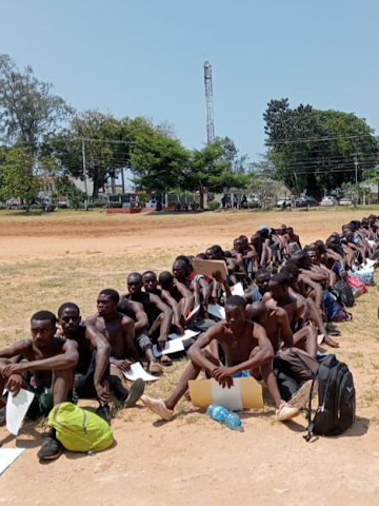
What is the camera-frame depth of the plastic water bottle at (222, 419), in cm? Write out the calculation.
Opposite edges: (206, 409), (243, 428)
Actual span parallel to the image plane ≈ 39.4 cm
Apparent span = √((243 − 206)² + (428 − 409)²) = 42 px
Focal length ≈ 570 px
Depth = focal length × actual span ÷ apparent span = 570 × 39.4 ÷ 42 = 534.7 cm
